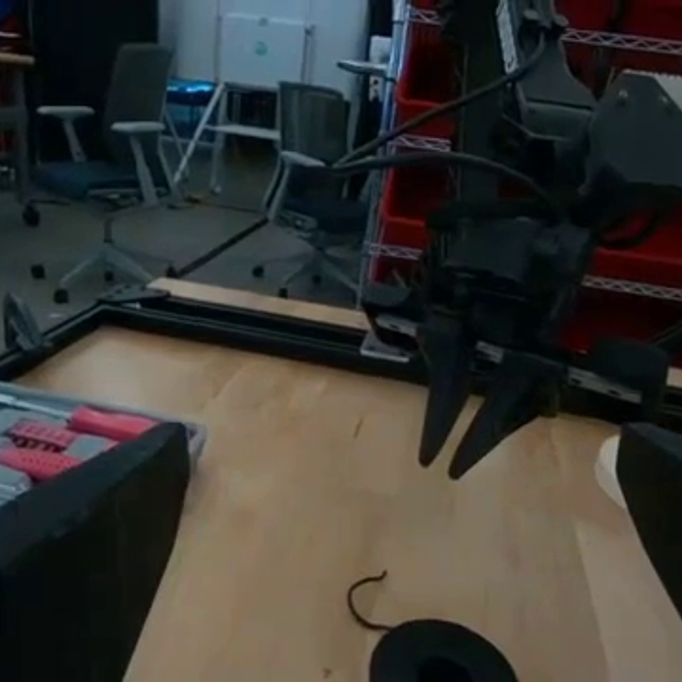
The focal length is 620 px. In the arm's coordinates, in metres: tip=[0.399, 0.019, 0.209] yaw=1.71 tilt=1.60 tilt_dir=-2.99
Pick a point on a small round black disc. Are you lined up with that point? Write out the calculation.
Small round black disc: at (430, 652)
Going straight down, the gripper lands: below the picture
Gap right in the picture ≈ 0.052 m
Gap up in the picture ≈ 0.135 m
Picture right, in the arm's axes = (cos(yaw), sin(yaw)) = (cos(1.71), sin(1.71)) = (-0.139, 0.990)
Picture up, in the arm's axes = (-sin(yaw), cos(yaw)) = (-0.990, -0.139)
Move = gap right * picture right + gap up * picture up = 0.052 * (-0.139, 0.990) + 0.135 * (-0.990, -0.139) = (-0.141, 0.033) m
Target = tip + move = (0.399, 0.019) + (-0.141, 0.033) = (0.258, 0.052) m
Distance to move = sqrt((-0.141)^2 + 0.033^2) = 0.145 m
Lined up (within 0.02 m)? 0.145 >= 0.02, so no
